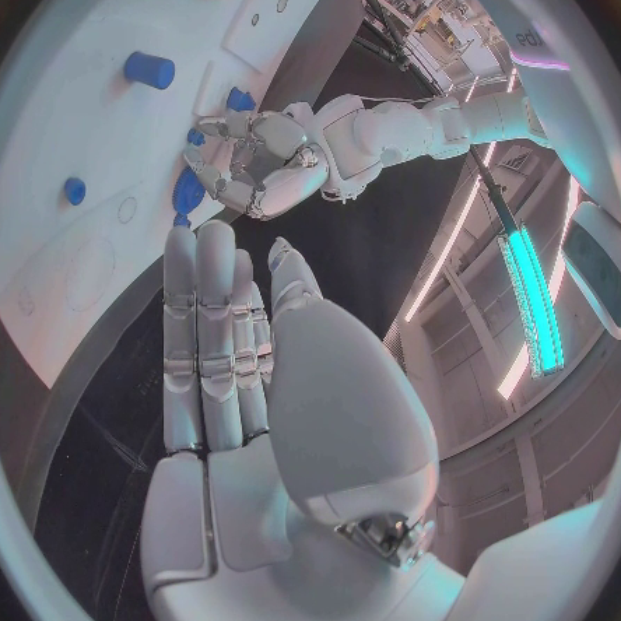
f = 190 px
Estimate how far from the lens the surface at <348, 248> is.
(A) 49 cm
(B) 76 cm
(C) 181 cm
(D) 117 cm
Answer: D
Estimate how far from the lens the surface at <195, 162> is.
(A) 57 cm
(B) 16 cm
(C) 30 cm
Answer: B
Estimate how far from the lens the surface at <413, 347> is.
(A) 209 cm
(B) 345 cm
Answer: A
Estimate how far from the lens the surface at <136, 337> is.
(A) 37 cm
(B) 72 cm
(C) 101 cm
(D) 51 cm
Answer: D
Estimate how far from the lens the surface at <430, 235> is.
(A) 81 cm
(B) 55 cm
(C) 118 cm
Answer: C
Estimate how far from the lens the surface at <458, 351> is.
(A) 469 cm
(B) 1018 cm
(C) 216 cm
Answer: C
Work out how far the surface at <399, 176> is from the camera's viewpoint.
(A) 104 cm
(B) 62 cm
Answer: A
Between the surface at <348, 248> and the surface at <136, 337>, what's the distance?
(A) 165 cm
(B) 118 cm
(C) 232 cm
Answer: B
